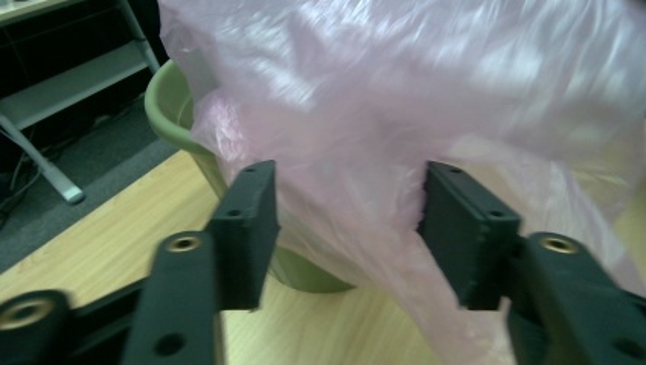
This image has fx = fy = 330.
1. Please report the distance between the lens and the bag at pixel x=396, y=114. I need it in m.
Its depth is about 0.119 meters.
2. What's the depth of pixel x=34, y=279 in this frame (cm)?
About 37.1 centimeters.
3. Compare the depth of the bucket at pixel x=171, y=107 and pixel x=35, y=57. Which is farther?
My answer is pixel x=35, y=57.
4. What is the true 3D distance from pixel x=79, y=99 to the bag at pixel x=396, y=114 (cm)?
The distance is about 204.0 centimeters.
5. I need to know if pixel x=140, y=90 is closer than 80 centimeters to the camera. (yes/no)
no
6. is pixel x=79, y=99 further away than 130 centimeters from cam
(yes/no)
yes
